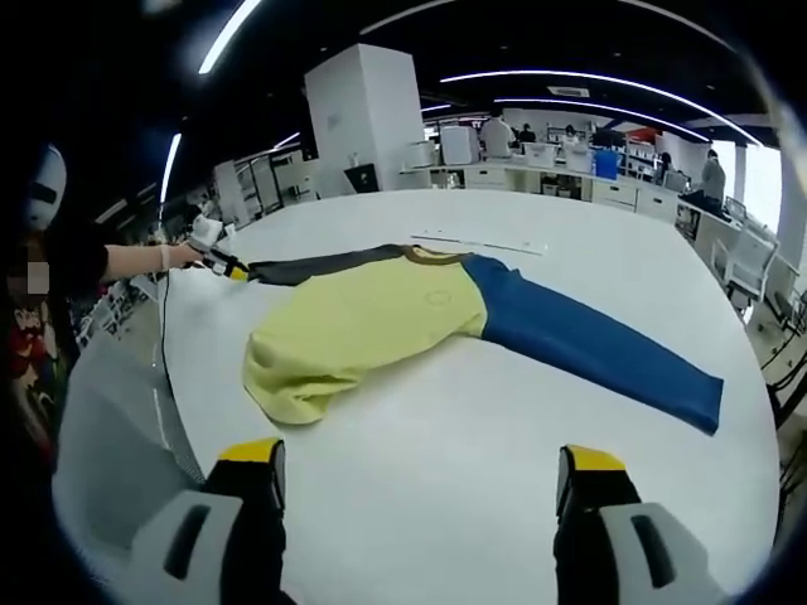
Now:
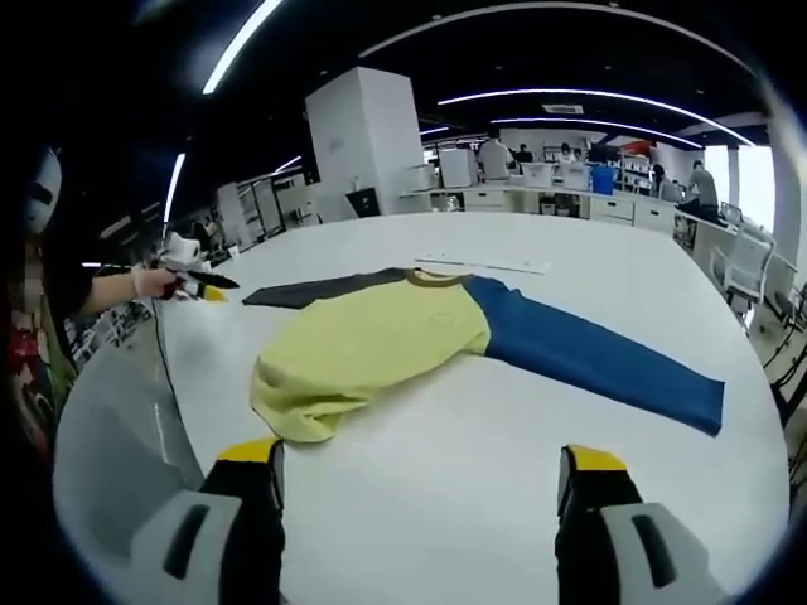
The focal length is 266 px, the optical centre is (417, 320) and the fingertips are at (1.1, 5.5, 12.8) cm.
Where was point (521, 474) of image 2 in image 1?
[514, 464]
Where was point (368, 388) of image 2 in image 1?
[357, 370]
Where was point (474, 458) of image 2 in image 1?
[466, 445]
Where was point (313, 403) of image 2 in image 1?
[303, 384]
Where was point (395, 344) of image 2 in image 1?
[389, 323]
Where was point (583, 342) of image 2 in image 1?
[582, 328]
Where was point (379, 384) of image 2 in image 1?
[369, 365]
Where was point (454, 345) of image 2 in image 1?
[449, 327]
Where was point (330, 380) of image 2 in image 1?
[321, 360]
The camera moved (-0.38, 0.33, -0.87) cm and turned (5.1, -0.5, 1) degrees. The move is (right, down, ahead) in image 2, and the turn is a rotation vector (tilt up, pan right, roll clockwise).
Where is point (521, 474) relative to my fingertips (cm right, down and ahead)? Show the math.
Match in image 1: (514, 464)
Lens distortion: too large to triangulate
Depth ≈ 16.9 cm
Right of the camera ≈ 8.0 cm
Down from the camera ≈ 11.9 cm
Offset = (right, down, depth) - fingertips = (8.0, 11.9, 16.9) - (1.1, 5.5, 12.8) = (6.9, 6.4, 4.1) cm
Would the fingertips close on that exact spot? no
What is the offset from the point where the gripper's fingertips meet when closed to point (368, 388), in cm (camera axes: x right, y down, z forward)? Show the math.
Match in image 1: (357, 370)
Lens distortion: small
Corrected for the turn = (357, 370) rotated by (-5.1, 0.5, -1) degrees = (359, 396)
Parallax in x = 359 - 368 = -9 px, too small to triangulate
Depth ≈ 24.9 cm
Right of the camera ≈ -4.7 cm
Down from the camera ≈ 6.7 cm
Offset = (right, down, depth) - fingertips = (-4.7, 6.7, 24.9) - (1.1, 5.5, 12.8) = (-5.8, 1.2, 12.1) cm
Would the fingertips close on that exact spot? no
